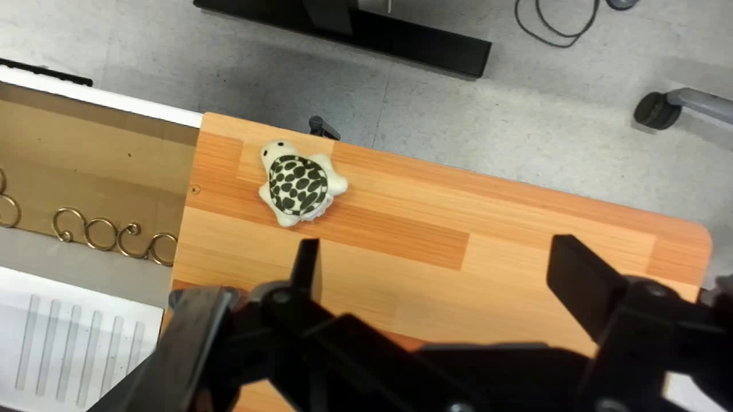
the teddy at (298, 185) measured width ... 6.1 centimeters
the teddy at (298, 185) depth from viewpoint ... 32.0 centimeters
